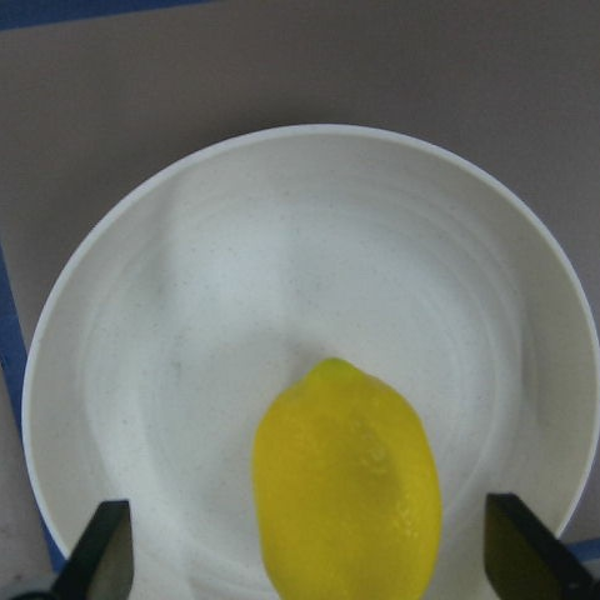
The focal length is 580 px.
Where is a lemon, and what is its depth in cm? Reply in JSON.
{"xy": [346, 486], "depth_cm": 16.8}
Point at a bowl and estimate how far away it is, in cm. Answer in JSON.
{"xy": [285, 249], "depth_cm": 20.9}
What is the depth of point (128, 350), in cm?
21.1
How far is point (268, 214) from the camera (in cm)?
20.5
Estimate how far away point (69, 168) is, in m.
0.203
